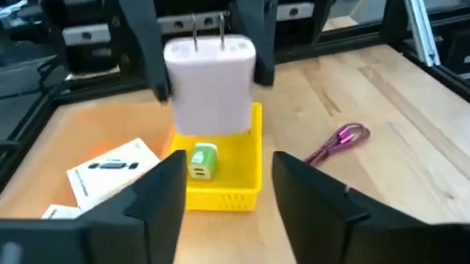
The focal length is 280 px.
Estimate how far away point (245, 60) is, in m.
0.122
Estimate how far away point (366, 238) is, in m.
0.050
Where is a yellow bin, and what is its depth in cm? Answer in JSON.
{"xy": [224, 194], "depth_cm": 29.2}
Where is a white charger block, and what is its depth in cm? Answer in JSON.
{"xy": [210, 69], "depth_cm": 12.3}
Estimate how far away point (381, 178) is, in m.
0.325
